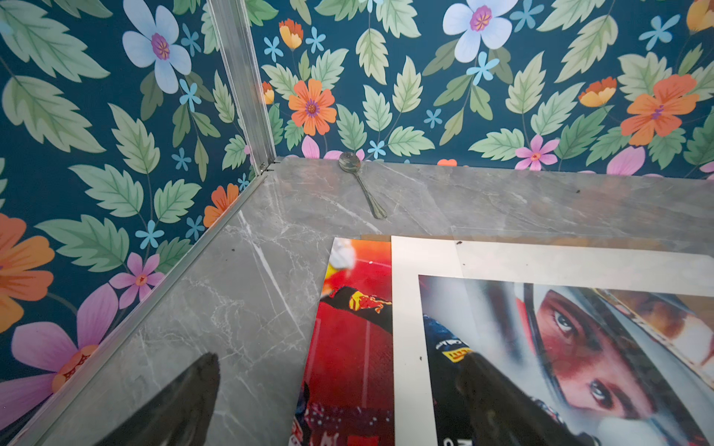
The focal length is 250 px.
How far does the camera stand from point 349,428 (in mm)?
156

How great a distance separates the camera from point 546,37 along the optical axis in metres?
0.321

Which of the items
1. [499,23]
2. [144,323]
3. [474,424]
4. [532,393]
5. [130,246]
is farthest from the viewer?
[499,23]

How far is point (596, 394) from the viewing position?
0.162 metres

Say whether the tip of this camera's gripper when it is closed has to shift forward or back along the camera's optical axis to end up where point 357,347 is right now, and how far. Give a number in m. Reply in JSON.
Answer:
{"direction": "forward", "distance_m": 0.099}

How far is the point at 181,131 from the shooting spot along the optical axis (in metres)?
0.340

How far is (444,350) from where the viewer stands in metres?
0.188

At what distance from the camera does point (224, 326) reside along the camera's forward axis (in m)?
0.215

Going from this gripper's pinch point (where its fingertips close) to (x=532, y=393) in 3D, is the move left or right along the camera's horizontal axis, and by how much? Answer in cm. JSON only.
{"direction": "right", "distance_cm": 12.7}

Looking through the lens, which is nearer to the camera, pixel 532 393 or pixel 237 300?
pixel 532 393

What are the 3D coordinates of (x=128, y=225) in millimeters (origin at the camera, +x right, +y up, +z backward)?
(-245, 1, -284)

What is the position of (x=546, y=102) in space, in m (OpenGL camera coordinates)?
(0.294, 0.168, -0.358)

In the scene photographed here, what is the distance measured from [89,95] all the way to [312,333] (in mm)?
300

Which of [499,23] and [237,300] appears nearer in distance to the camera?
[237,300]

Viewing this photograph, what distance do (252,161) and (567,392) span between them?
524 mm

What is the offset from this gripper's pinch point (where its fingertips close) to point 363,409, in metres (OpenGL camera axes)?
(0.014, -0.062, -0.069)

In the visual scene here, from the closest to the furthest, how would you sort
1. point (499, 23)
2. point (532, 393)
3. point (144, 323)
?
point (532, 393), point (144, 323), point (499, 23)

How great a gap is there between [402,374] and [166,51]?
0.422 meters

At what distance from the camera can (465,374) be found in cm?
9.3

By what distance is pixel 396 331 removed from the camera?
0.201m

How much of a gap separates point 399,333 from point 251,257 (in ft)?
0.564

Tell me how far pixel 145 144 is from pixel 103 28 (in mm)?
105

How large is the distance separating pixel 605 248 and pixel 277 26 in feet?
1.654

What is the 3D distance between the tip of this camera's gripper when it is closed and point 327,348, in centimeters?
10.8

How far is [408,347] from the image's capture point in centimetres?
19.1

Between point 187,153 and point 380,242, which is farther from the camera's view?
point 187,153

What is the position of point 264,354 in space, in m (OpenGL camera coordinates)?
(-0.061, -0.094, -0.195)
